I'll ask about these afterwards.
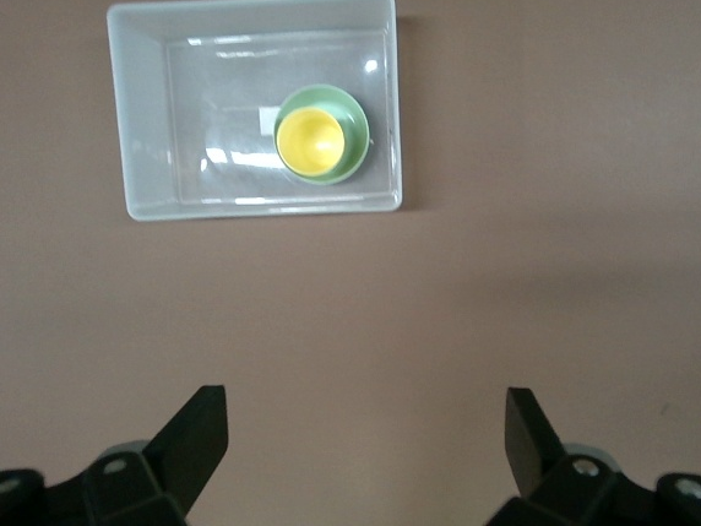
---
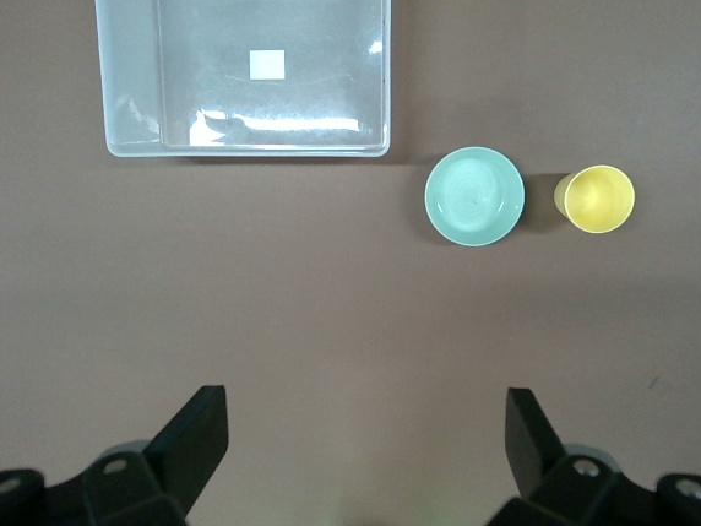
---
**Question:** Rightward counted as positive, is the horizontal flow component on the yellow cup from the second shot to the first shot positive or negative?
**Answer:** negative

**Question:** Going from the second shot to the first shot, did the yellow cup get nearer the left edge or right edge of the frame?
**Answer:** left edge

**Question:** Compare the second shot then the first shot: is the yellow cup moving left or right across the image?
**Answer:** left

